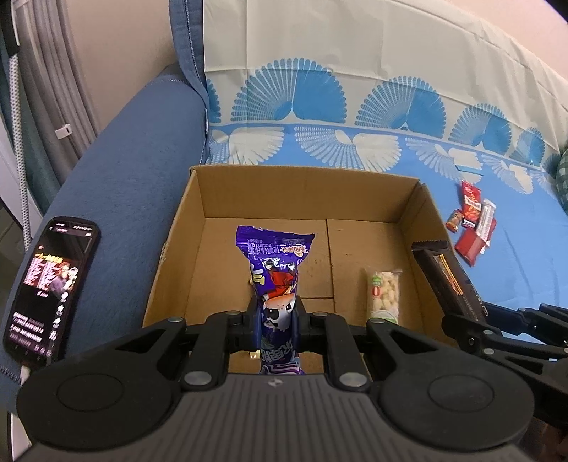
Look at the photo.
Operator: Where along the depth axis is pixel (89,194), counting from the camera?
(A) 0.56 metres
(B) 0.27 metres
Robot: B
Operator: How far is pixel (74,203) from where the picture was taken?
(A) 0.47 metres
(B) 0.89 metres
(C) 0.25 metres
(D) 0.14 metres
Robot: C
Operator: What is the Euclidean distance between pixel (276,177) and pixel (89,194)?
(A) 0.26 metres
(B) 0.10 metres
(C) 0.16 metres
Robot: A
